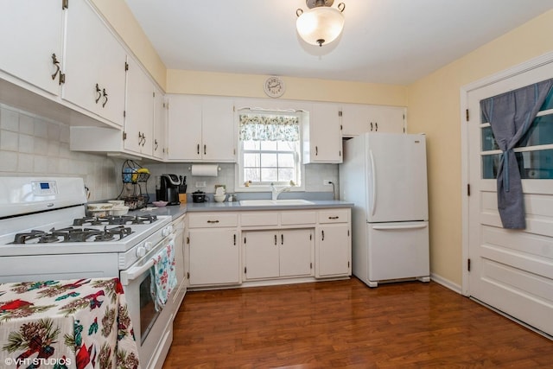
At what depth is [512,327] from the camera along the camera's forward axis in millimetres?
1924

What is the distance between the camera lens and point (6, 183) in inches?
46.4

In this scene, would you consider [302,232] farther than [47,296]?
Yes

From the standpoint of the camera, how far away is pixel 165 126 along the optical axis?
2773 mm

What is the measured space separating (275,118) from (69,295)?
2.78 meters

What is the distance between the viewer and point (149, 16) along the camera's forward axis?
1.95 m

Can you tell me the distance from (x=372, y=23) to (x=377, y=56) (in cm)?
60

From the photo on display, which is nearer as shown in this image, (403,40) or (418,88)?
(403,40)

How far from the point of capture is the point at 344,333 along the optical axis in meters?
1.84

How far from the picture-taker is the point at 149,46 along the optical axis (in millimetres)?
2293

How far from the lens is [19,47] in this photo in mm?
934

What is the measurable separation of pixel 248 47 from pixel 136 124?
1.26 m

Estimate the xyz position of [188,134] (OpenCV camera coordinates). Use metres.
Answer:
(-1.01, -0.58, 2.82)

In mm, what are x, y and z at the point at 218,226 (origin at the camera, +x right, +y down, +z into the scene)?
(-602, 437, 2527)

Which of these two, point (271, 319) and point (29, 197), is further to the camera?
point (271, 319)

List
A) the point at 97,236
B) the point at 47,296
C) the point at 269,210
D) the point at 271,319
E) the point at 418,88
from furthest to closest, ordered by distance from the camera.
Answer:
the point at 418,88, the point at 269,210, the point at 271,319, the point at 97,236, the point at 47,296

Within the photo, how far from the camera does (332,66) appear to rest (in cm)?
274

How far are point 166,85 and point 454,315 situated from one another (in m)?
3.63

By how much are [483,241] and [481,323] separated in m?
0.73

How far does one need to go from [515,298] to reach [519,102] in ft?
5.25

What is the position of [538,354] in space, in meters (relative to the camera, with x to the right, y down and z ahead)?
(1.73, 1.12, 1.62)

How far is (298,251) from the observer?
8.81 feet

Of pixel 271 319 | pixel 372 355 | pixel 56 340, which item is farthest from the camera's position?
pixel 271 319
